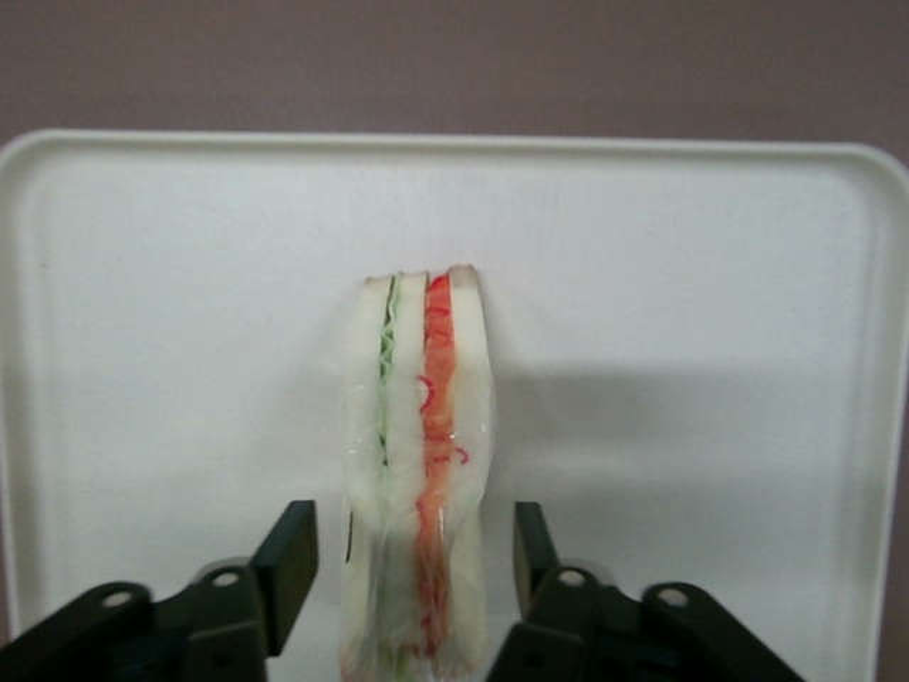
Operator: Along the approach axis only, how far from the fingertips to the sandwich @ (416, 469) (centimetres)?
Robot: 2.0
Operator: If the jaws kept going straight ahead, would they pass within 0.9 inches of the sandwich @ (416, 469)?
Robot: yes
